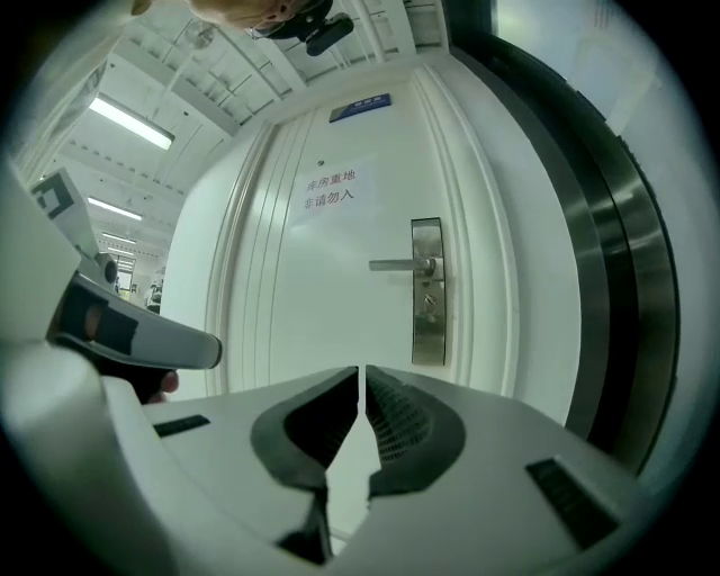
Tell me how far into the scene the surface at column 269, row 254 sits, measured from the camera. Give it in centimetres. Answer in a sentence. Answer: The distance between the camera and the surface at column 269, row 254 comes out to 56.7cm.
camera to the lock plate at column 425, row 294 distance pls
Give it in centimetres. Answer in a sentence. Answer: The lock plate at column 425, row 294 is at a depth of 35.5cm.
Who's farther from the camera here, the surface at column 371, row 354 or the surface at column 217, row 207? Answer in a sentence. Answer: Between the surface at column 371, row 354 and the surface at column 217, row 207, the one lying at greater depth is the surface at column 217, row 207.
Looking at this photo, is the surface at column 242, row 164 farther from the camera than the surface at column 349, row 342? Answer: Yes.
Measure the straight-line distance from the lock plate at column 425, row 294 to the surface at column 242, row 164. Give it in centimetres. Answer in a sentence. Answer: The 3D distance between the lock plate at column 425, row 294 and the surface at column 242, row 164 comes to 114.1cm.
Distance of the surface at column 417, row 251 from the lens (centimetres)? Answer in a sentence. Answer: The depth of the surface at column 417, row 251 is 37.8cm.
